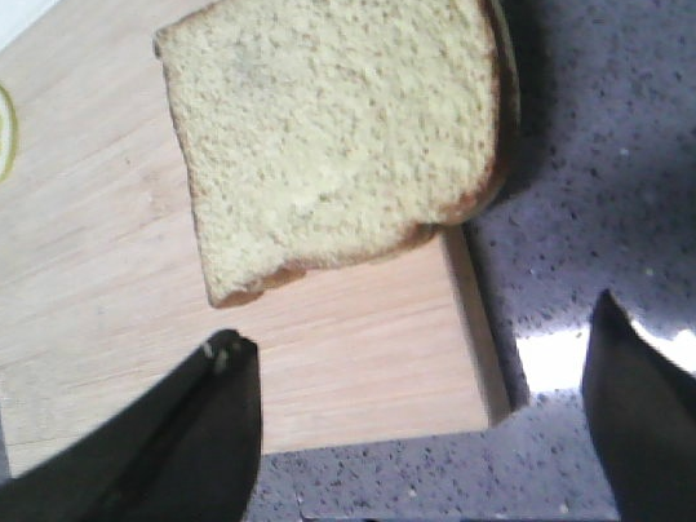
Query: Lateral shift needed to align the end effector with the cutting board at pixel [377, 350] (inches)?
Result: 0.5 in to the left
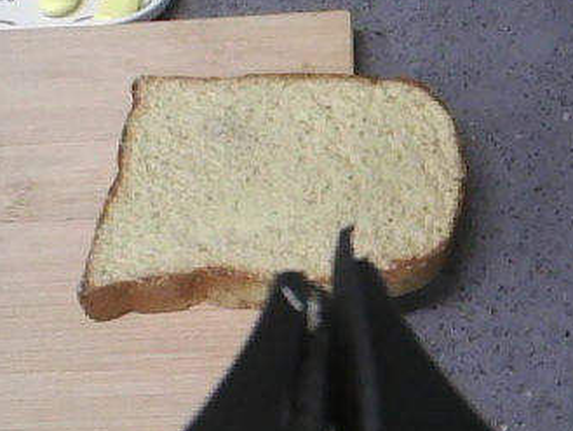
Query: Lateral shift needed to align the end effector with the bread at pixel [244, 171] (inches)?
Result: 1.2 in to the left
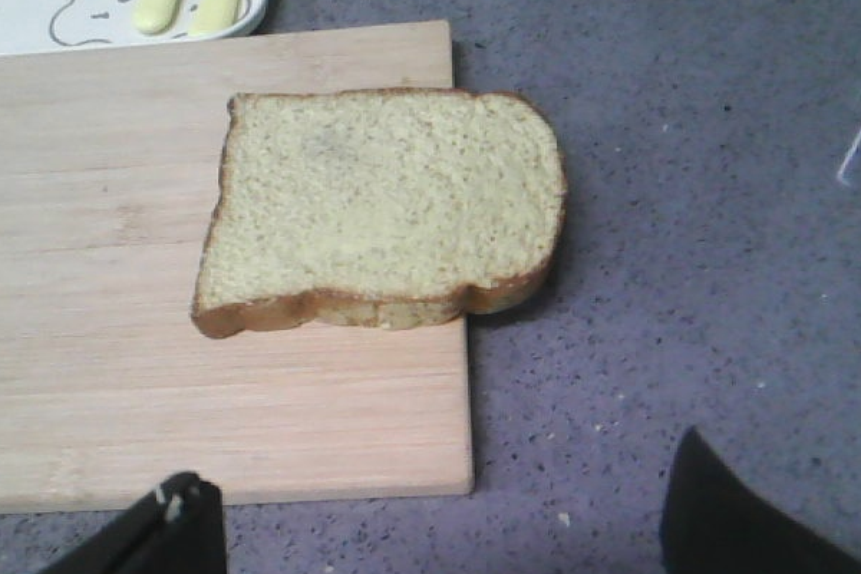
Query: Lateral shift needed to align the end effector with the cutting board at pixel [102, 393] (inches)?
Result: 4.9 in to the left
